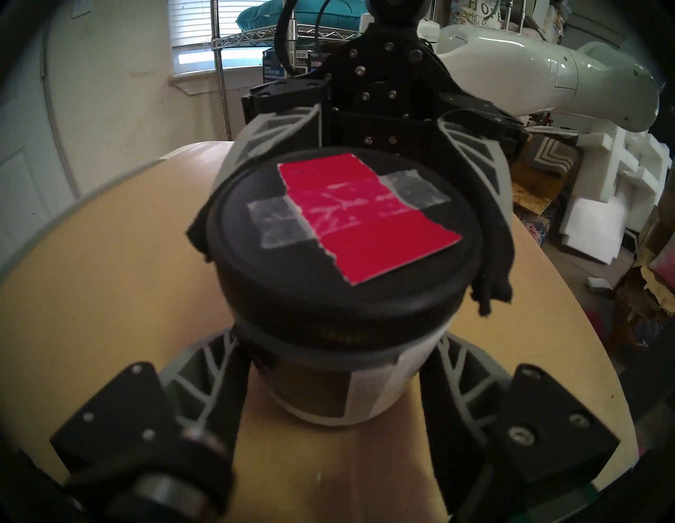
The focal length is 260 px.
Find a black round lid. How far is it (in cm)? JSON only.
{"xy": [287, 289], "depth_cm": 4.6}
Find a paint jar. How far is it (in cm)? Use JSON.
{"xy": [338, 336], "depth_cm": 4.9}
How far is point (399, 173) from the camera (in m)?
0.079
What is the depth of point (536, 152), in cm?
149.5
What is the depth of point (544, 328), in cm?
14.3
